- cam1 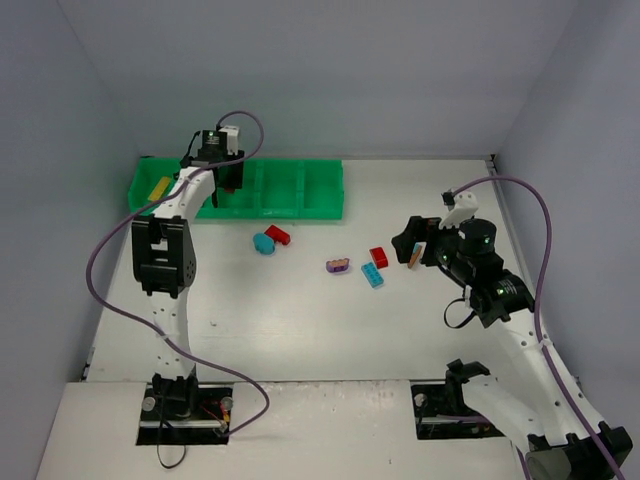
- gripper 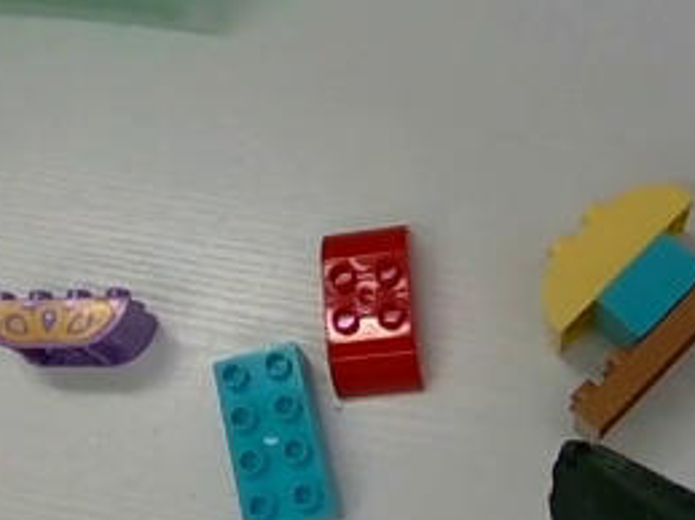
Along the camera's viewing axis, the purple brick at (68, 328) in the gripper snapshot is 37.8 cm out.
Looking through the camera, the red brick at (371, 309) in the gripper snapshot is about 37.6 cm away.
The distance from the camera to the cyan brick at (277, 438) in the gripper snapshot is 36.5 cm.
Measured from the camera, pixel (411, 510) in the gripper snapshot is 36.8 cm away.
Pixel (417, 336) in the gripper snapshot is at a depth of 38.8 cm.
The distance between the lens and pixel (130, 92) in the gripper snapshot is 44.5 cm.
